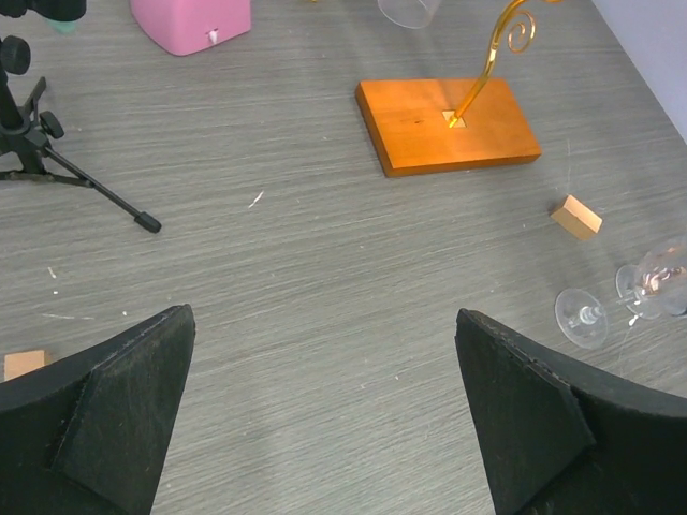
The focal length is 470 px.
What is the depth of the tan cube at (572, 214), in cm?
54.3
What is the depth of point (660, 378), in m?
0.51
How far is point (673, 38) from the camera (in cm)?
71.1
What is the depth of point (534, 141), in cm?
57.4
